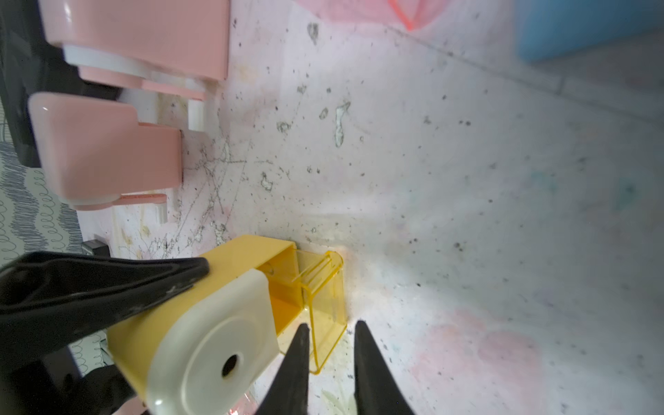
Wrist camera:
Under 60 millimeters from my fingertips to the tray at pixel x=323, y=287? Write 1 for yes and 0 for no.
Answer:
1
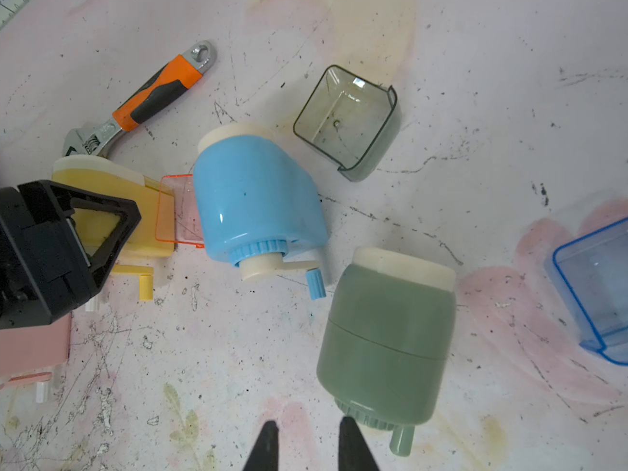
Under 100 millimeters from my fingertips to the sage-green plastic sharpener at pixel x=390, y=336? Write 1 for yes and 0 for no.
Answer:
1
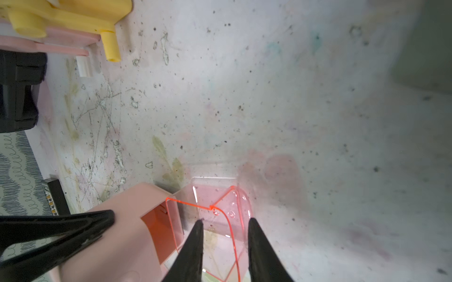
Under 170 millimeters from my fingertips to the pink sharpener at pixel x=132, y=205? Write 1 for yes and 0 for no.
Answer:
1
